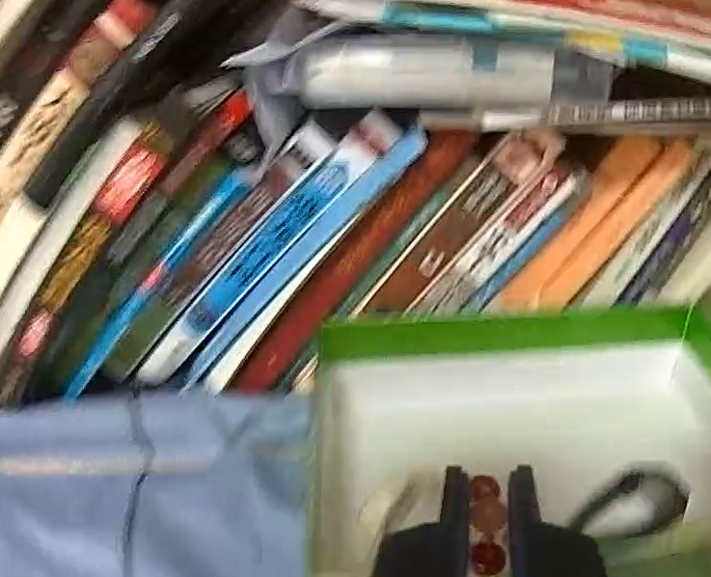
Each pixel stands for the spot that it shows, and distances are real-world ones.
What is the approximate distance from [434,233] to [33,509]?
13.20 inches

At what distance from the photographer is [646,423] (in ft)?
1.266

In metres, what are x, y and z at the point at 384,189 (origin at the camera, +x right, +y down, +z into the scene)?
(0.016, -0.058, 0.347)

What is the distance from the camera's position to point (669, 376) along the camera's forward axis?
1.351ft

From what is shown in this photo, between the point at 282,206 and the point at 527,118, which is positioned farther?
the point at 282,206

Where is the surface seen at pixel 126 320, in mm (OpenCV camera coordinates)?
(-151, 18, 368)

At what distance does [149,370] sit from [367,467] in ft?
0.587

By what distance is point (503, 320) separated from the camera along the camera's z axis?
393 millimetres

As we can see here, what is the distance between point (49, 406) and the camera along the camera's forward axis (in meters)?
0.376

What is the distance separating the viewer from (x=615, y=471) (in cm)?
35.0

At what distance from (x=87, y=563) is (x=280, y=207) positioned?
0.253 metres

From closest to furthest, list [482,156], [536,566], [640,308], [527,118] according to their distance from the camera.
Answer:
[536,566]
[527,118]
[482,156]
[640,308]

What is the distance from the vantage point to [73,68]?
1.039ft

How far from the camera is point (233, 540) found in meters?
0.327

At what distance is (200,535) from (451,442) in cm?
17.9

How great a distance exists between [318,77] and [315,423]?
0.186 metres

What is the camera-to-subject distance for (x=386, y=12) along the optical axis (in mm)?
260

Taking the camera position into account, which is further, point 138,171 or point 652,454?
point 652,454

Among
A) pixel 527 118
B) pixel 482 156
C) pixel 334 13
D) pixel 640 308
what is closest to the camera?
pixel 334 13

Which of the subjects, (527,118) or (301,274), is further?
(301,274)

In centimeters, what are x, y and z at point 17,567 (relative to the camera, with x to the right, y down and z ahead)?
(-22.9, 16.8, 30.8)

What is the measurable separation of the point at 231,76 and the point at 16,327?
202 millimetres

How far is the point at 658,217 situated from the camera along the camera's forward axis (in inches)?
14.86
